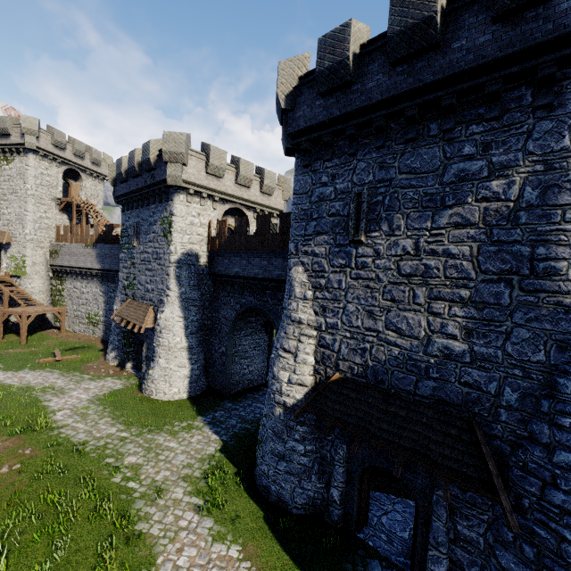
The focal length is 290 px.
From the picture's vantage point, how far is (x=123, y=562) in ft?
27.6

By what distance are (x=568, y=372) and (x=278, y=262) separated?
12346mm

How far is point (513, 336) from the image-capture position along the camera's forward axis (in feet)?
23.2

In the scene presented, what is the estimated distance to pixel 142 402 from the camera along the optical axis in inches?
712

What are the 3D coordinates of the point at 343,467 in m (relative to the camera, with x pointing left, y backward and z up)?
(-2.05, -10.02, -6.37)

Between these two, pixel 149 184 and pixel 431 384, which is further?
pixel 149 184

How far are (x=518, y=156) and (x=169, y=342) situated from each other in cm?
1911

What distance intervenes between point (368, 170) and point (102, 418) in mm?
18416

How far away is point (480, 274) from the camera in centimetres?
755

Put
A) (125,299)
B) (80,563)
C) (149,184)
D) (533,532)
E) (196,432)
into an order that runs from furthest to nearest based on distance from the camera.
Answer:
(125,299) > (149,184) > (196,432) > (80,563) > (533,532)

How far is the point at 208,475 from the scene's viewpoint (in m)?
12.2

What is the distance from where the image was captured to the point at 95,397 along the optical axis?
18375 millimetres

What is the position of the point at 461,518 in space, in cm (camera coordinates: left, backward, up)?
(-480, -777, -635)

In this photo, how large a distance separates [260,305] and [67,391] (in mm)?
14272

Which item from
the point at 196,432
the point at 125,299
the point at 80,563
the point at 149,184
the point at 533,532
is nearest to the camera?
the point at 533,532

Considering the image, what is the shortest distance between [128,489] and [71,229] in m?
33.6

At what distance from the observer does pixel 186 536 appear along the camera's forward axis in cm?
934

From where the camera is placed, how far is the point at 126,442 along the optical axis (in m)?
14.0

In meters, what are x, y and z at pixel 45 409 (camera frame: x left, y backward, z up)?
(13.83, -16.48, -7.19)

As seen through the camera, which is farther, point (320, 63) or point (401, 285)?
point (320, 63)

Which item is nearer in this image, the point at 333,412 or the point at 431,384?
the point at 431,384

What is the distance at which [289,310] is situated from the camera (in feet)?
38.2

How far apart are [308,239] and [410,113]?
5.18 metres
